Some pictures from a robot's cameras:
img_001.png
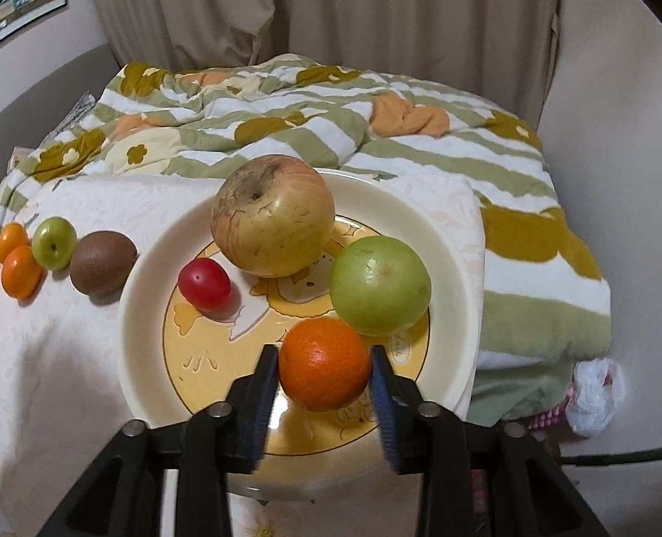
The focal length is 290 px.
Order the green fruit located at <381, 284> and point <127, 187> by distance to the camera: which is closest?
The green fruit located at <381, 284>.
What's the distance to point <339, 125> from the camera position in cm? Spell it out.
Fifty-nine centimetres.
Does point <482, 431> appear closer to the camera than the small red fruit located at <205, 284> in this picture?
Yes.
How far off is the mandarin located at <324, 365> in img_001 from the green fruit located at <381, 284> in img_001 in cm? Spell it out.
Five centimetres.
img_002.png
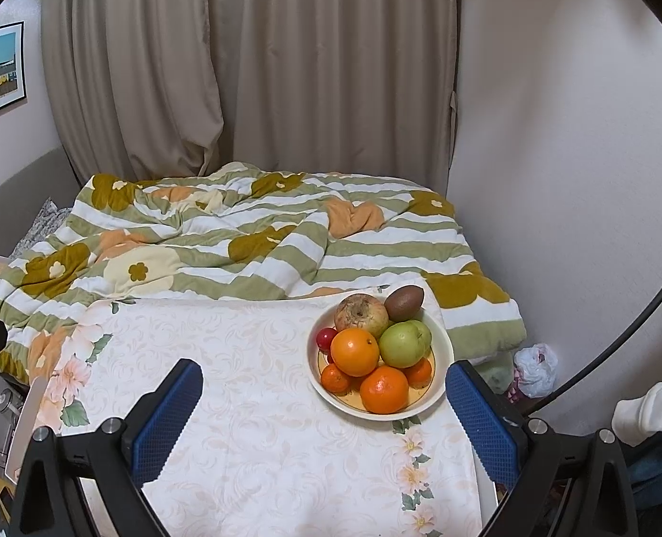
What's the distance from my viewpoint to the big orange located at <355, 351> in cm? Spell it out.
Thirty-one centimetres.
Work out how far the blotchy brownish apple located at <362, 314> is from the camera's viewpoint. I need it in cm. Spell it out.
Thirty-seven centimetres.
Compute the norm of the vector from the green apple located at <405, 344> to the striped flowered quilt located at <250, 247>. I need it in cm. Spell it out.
Sixty-three centimetres.
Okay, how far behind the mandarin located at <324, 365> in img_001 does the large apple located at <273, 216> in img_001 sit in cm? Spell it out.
Four centimetres.
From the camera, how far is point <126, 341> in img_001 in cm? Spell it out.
Thirteen centimetres.
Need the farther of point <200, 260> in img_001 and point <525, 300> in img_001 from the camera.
Point <525, 300> in img_001.
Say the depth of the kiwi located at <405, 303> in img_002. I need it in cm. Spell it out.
Thirty-nine centimetres.
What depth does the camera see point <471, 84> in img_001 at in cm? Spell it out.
Ninety-seven centimetres.
